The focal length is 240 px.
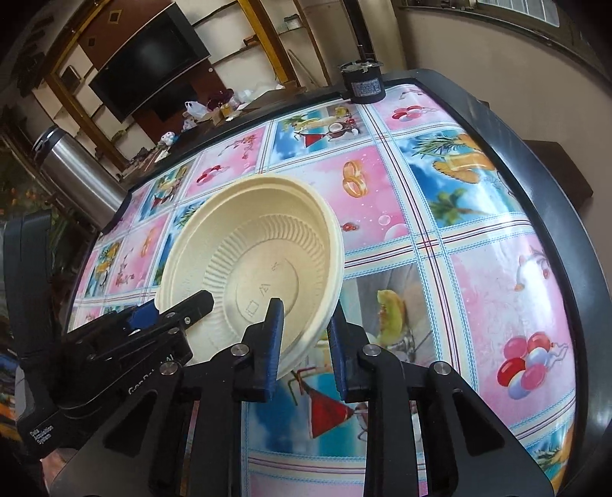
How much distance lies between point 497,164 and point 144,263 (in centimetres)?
42.8

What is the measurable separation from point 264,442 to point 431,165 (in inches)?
10.17

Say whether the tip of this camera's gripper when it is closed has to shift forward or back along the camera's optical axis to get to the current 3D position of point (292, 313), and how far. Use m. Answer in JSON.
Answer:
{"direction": "forward", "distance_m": 0.028}

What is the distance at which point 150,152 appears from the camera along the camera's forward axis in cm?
209.0

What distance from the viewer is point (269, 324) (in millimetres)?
98

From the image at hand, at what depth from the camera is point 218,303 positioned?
0.182 metres

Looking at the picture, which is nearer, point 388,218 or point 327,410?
point 327,410

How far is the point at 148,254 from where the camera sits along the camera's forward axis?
276mm

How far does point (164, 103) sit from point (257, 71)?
97.0 cm

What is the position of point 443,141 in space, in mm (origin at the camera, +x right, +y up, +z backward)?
(143, 111, -192)

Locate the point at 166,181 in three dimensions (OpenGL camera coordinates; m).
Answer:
(-0.265, 0.135, -0.391)

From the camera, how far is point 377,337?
0.439ft

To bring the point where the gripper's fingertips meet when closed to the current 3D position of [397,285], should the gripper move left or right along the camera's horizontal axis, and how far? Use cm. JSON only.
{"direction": "right", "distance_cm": 6.0}

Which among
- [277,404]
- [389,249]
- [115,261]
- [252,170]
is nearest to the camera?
[277,404]

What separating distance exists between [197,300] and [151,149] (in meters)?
2.807

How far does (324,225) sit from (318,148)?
0.165 metres

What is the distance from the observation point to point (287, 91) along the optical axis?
1212 millimetres

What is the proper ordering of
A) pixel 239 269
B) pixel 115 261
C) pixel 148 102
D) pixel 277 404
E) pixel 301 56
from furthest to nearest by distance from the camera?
pixel 148 102
pixel 301 56
pixel 115 261
pixel 239 269
pixel 277 404

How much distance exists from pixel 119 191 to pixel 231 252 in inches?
17.55

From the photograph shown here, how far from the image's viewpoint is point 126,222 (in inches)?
15.18

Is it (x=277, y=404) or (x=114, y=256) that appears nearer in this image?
(x=277, y=404)

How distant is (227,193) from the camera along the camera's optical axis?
17.6 centimetres

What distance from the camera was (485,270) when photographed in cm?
12.1

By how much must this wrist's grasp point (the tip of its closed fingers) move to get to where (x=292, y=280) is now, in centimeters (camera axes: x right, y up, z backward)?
(-0.9, 1.4, -4.1)

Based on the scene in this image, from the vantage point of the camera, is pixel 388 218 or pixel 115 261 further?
pixel 115 261

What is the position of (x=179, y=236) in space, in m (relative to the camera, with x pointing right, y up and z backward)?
(-0.099, 0.011, -0.172)

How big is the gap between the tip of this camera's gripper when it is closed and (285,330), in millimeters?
32
